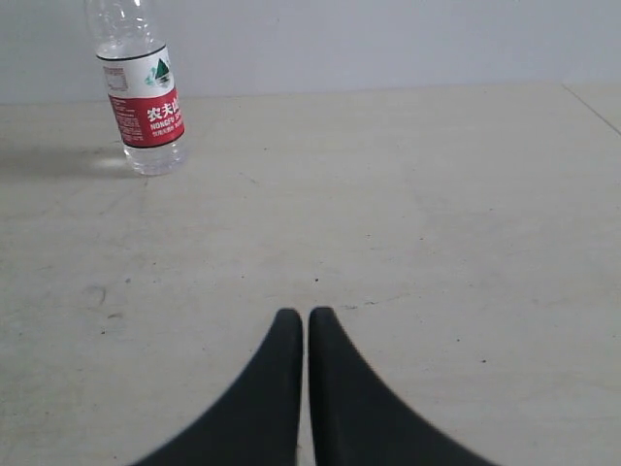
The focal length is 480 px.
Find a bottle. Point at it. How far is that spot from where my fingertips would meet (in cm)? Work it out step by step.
Where the fingertips would meet: pixel (306, 340), depth: about 12.0 cm
Bottle: pixel (130, 48), depth: about 43.4 cm
Ahead = object depth - fingertip depth = 43.4 - 12.0 = 31.4 cm
Right of the fingertips: about -16.0 cm
Down from the fingertips: about -18.1 cm
Total distance = sqrt(ahead^2 + right^2 + down^2) = sqrt(31.4^2 + (-16.0)^2 + (-18.1)^2) = 39.6 cm
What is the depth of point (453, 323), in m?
0.33
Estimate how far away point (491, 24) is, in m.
0.62
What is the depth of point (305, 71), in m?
0.65
